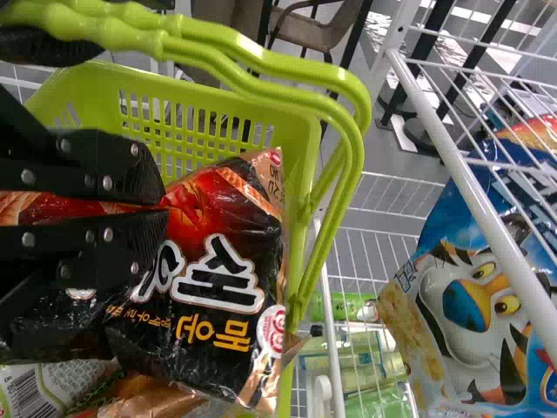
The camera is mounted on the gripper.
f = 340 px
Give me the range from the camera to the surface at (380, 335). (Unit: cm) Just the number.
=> 65.4
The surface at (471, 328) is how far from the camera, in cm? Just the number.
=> 32.9
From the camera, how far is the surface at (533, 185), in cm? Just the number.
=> 31.8
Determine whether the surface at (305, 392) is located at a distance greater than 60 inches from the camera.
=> nope
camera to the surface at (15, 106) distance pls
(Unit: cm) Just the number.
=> 9.7
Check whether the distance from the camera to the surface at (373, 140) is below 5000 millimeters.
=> yep
